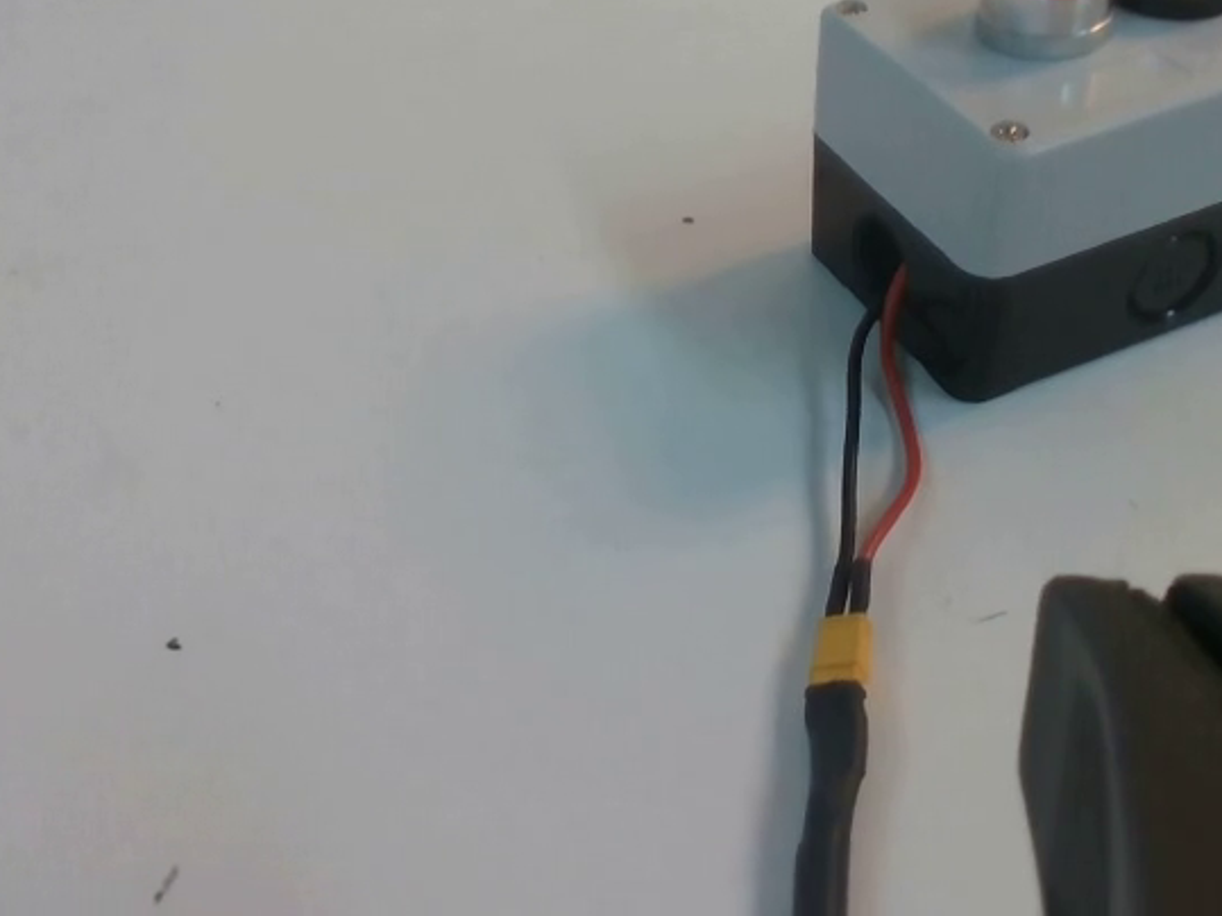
[INFO] the yellow sleeve width (real): 0.010 meters.
[INFO] lens-to-yellow sleeve distance: 0.254 meters.
